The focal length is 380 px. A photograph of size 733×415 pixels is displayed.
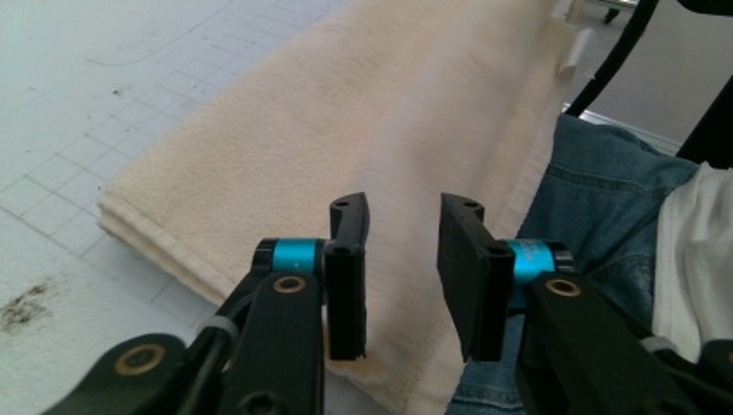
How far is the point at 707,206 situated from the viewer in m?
0.279

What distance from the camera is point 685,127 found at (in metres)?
1.208

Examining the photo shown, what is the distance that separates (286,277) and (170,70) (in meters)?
0.269

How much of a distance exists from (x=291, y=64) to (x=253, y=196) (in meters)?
0.094

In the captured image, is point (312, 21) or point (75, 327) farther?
point (312, 21)

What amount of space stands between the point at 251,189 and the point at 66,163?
0.405 feet

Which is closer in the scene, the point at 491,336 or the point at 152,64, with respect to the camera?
the point at 491,336

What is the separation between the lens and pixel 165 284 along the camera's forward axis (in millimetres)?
177

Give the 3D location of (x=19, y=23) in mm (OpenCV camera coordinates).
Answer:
(-283, -150, 306)

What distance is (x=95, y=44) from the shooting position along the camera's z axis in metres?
0.293

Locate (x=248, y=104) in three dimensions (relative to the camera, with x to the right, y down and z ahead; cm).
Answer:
(-6.8, -5.9, 21.5)

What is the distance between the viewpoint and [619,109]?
4.109ft

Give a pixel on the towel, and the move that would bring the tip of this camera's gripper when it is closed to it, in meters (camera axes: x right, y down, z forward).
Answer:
(346, 130), offset (-0.021, -0.051, 0.100)

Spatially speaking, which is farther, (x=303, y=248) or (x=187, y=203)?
(x=187, y=203)

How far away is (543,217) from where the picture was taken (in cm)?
33.6

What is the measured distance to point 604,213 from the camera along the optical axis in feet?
1.055

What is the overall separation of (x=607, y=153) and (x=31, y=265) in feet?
1.406

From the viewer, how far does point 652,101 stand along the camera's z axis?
1.284 metres
